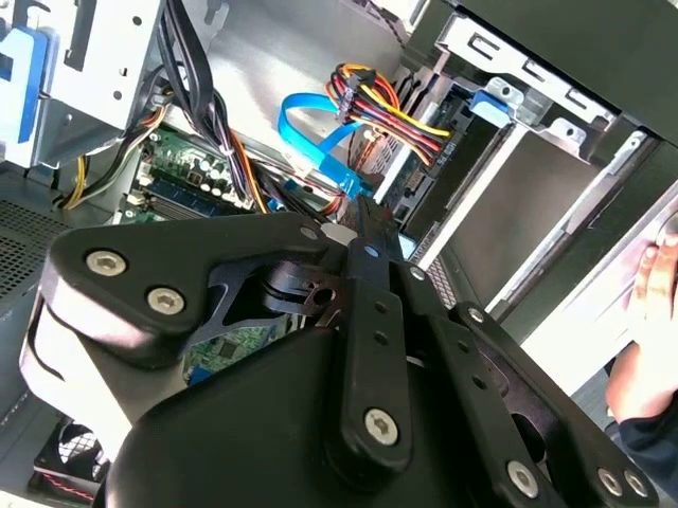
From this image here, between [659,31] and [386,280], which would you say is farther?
[659,31]

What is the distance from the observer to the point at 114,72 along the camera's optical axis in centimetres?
16.6

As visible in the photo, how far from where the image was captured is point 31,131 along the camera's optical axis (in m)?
0.18

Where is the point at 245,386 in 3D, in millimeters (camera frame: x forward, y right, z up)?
(70, -15, -23)

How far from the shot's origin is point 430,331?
3.98 inches

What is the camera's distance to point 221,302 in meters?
0.10

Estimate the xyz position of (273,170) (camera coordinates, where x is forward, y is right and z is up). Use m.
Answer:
(0.299, -0.046, 0.057)

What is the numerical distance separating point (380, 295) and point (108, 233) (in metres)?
0.06

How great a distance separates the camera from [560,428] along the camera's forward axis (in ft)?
0.30

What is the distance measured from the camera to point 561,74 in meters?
0.16

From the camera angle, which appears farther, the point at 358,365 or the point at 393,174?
the point at 393,174

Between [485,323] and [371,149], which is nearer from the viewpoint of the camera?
[485,323]

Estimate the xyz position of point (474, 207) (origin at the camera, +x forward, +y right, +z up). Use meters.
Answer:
(0.328, 0.107, 0.033)

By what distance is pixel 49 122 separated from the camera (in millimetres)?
185

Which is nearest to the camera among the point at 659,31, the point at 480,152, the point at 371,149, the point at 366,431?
the point at 366,431

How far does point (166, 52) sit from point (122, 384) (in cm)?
19.3

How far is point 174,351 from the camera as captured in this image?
0.07 metres

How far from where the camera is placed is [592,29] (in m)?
0.15

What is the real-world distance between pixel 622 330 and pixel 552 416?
0.43 metres

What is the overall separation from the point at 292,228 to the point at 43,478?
32.4 centimetres

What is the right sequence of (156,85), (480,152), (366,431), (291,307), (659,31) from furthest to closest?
(156,85), (480,152), (659,31), (291,307), (366,431)

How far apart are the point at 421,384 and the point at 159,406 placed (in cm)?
5.3
